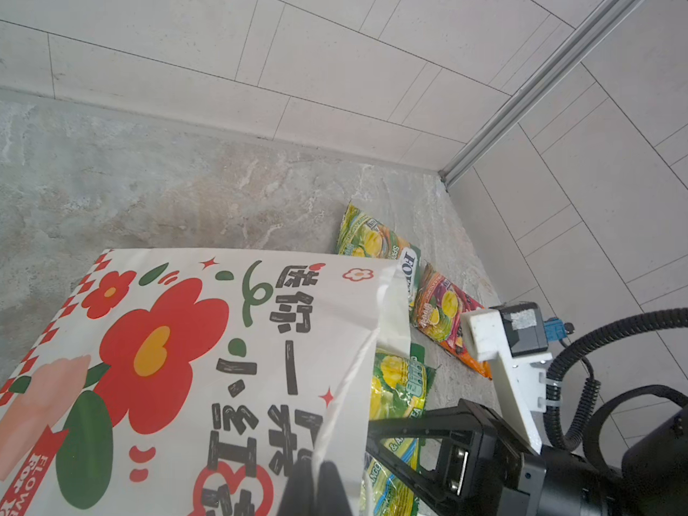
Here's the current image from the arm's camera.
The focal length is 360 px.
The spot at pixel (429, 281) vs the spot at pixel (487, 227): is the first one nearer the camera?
yes
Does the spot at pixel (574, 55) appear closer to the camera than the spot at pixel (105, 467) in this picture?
no
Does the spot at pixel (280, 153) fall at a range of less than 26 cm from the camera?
no
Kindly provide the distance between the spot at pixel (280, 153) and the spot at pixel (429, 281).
They're about 33.4 cm apart.
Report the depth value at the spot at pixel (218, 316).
Roughly 19.6 cm from the viewpoint.
